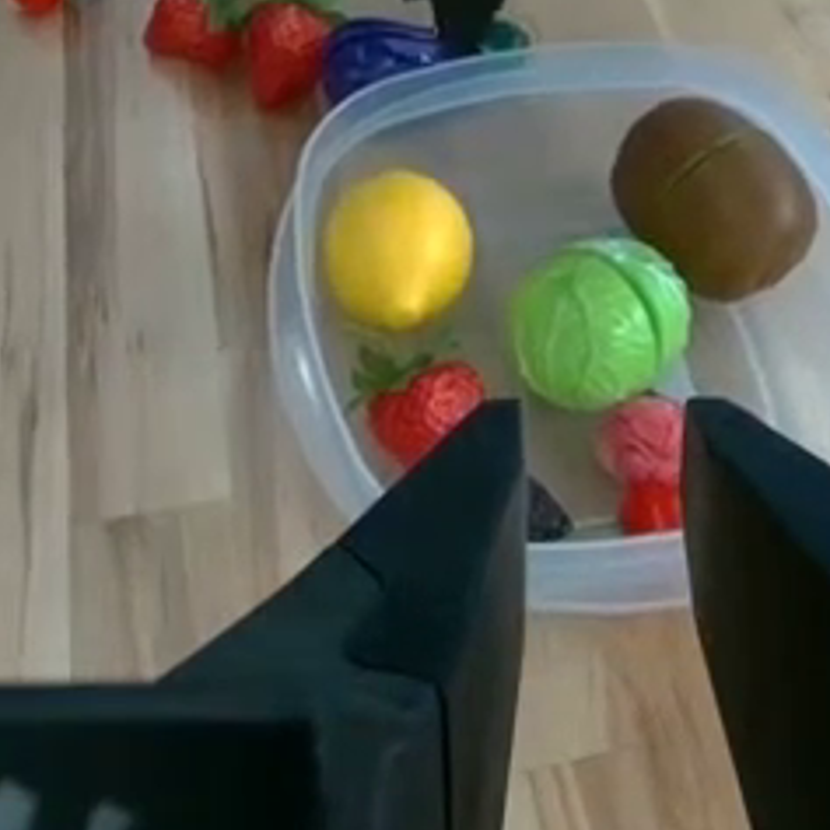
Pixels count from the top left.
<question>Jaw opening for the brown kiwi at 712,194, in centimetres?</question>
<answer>4.4 cm</answer>
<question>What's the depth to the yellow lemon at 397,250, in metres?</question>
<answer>0.311 m</answer>
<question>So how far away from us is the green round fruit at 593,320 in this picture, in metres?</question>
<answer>0.307 m</answer>
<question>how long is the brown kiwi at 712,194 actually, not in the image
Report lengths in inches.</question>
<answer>2.5 in</answer>
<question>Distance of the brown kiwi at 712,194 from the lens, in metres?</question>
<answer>0.318 m</answer>
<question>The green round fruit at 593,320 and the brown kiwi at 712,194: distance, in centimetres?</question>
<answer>4.9 cm</answer>
